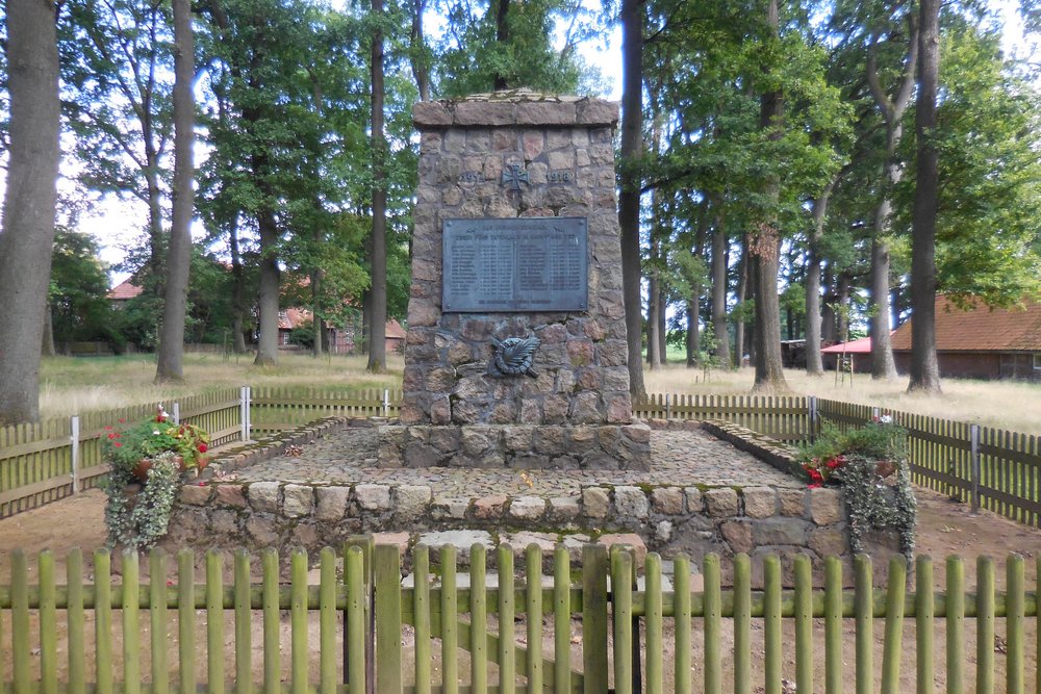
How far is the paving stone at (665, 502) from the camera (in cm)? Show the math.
Edge pixels: (651, 500), (683, 500)
Physical size ≈ 25.2 cm
Size in pixels = 683 − 651 = 32 px
Focal length ≈ 580 px
Distance from the camera = focal length × physical size ÷ size in pixels = 580 × 25.2 ÷ 32 = 456.8 cm
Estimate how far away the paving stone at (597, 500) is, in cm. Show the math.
Edge pixels: (595, 486), (595, 518)
Physical size ≈ 24.7 cm
Size in pixels = 518 − 486 = 32 px
Distance from the camera = focal length × physical size ÷ size in pixels = 580 × 24.7 ÷ 32 = 447.7 cm
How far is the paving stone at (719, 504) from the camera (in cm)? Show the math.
Edge pixels: (704, 502), (738, 502)
Physical size ≈ 26.6 cm
Size in pixels = 738 − 704 = 34 px
Distance from the camera = focal length × physical size ÷ size in pixels = 580 × 26.6 ÷ 34 = 453.8 cm
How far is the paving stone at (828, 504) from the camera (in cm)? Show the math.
Edge pixels: (824, 488), (824, 526)
Physical size ≈ 29.3 cm
Size in pixels = 526 − 488 = 38 px
Distance from the camera = focal length × physical size ÷ size in pixels = 580 × 29.3 ÷ 38 = 447.2 cm
